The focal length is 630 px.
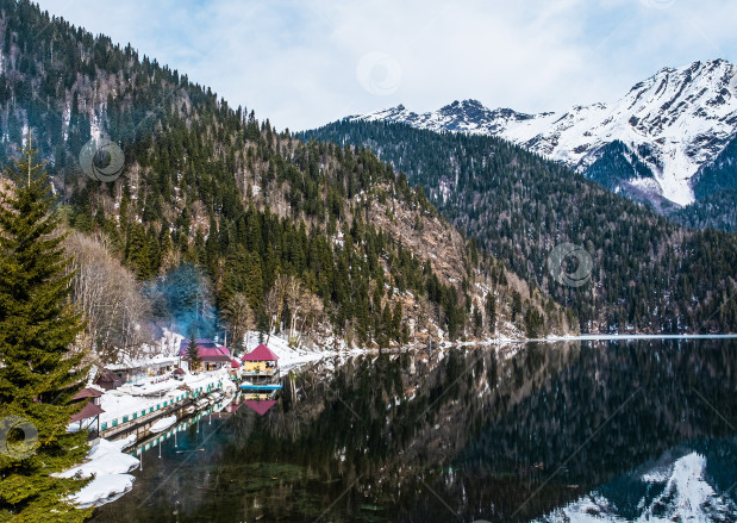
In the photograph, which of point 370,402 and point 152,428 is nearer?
point 152,428

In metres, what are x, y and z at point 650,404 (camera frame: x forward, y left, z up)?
(73.00, -32.43, -16.47)

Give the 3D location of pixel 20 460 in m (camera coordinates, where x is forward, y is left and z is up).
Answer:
(20.05, 11.14, -6.38)

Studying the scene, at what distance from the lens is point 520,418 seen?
6374 centimetres

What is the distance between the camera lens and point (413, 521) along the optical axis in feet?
110

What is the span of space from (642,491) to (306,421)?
98.6 feet

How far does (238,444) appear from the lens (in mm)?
49953

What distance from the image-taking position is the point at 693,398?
76.9 metres

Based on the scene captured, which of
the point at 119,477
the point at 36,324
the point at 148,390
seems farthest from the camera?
the point at 148,390

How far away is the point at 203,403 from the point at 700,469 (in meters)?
49.0

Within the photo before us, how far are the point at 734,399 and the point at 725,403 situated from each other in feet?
11.4

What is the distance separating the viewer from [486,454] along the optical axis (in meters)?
49.0

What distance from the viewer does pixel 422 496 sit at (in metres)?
37.7

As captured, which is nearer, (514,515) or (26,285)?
(26,285)

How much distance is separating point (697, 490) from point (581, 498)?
839cm

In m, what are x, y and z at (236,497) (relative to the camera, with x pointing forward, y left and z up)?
(36.07, 7.60, -13.57)

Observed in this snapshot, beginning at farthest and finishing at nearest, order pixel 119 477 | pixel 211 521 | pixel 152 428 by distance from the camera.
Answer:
pixel 152 428, pixel 119 477, pixel 211 521

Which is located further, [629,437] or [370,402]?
[370,402]

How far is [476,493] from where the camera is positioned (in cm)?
3885

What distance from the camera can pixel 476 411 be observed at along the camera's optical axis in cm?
6670

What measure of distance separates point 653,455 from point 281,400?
1539 inches

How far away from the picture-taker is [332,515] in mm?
33670

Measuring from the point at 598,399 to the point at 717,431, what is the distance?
18.1 m
